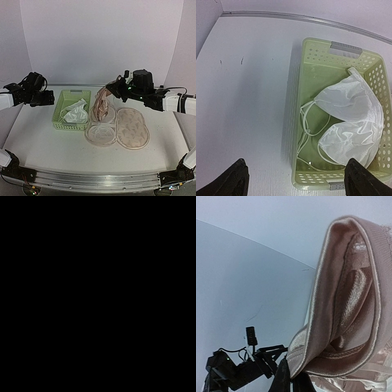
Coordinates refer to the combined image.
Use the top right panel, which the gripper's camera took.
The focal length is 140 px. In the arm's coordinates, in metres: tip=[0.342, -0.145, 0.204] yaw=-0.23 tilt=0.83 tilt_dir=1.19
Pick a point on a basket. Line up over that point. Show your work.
Basket: pixel (314, 45)
Spot straight below the gripper: (282, 154)
Offset right in the image ~ 0.056 m
Offset up in the image ~ 0.227 m
Image right, in the arm's axes = (cos(yaw), sin(yaw)) = (cos(-0.23), sin(-0.23)) = (0.974, -0.228)
Image up, in the arm's axes = (-sin(yaw), cos(yaw)) = (0.228, 0.974)
Move = offset right * image right + offset up * image up = 0.056 * (0.974, -0.228) + 0.227 * (0.228, 0.974) = (0.106, 0.208) m
Goal = tip + move = (0.342, -0.145) + (0.106, 0.208) = (0.448, 0.063) m
Distance to move = sqrt(0.106**2 + 0.208**2) = 0.233 m
Already lined up (within 0.02 m)? 0.233 >= 0.02, so no
